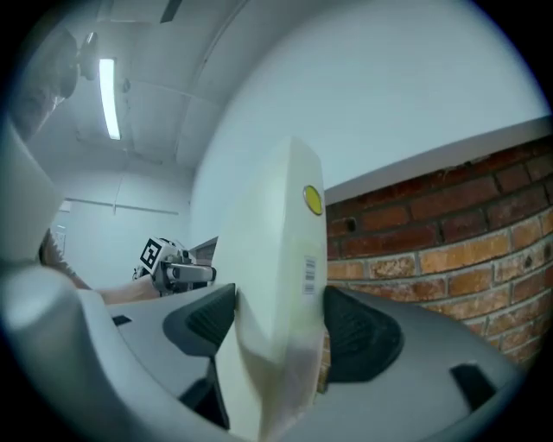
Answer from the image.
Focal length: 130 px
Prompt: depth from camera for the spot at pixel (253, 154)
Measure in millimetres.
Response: approximately 478 millimetres

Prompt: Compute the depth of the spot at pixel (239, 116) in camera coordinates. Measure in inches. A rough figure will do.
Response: approximately 28 inches

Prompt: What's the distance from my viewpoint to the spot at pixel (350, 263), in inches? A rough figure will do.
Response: approximately 12 inches

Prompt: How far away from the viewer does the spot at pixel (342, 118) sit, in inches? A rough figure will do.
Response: approximately 8 inches

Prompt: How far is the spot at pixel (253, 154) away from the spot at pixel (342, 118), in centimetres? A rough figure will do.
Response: approximately 36 centimetres

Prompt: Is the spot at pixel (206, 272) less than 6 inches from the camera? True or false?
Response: false

